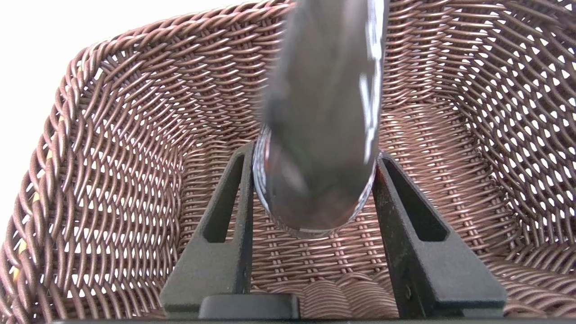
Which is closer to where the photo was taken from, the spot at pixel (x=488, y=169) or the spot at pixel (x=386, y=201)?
the spot at pixel (x=386, y=201)
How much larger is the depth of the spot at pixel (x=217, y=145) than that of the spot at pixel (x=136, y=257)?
approximately 73 millimeters
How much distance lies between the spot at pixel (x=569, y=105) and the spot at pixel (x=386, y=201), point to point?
approximately 137 millimeters
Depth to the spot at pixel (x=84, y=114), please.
approximately 170 millimeters
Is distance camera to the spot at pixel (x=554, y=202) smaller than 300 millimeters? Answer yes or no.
yes
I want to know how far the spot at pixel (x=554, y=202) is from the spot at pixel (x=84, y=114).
approximately 279 millimeters
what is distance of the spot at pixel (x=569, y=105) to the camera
approximately 155 millimeters
